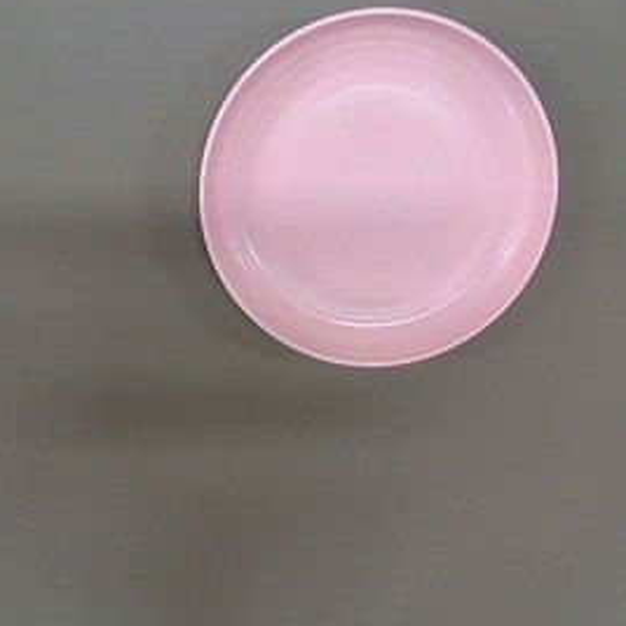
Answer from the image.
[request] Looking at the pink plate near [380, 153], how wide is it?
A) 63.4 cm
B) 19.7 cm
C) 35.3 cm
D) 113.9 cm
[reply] B) 19.7 cm
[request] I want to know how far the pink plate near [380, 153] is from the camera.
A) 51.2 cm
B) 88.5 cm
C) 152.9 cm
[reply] A) 51.2 cm
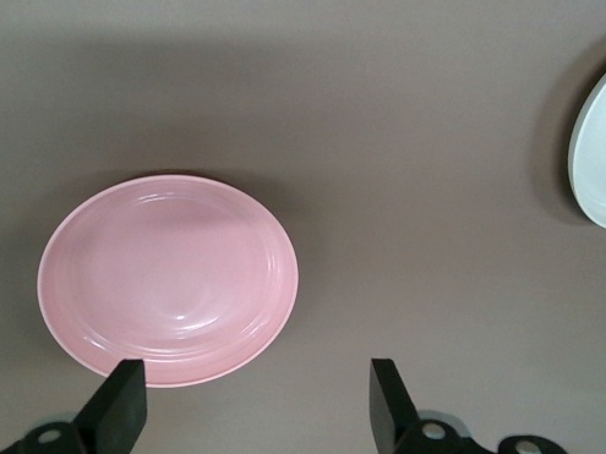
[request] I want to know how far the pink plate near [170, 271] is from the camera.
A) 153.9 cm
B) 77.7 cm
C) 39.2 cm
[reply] C) 39.2 cm
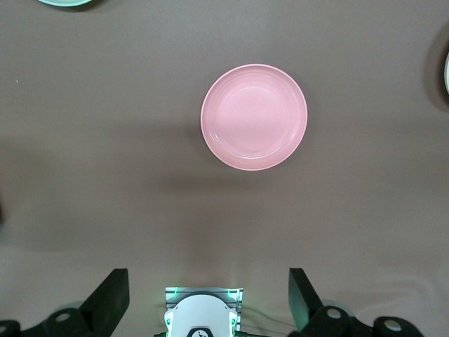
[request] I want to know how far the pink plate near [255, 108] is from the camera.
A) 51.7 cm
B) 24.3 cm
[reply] A) 51.7 cm
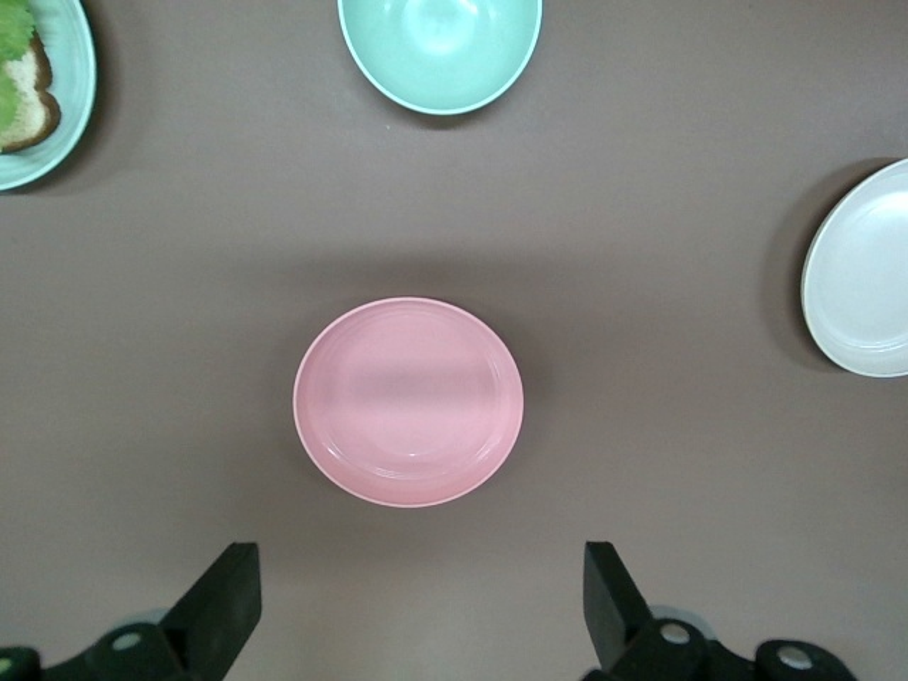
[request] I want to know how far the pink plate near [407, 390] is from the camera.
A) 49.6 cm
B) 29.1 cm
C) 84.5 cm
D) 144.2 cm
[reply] A) 49.6 cm
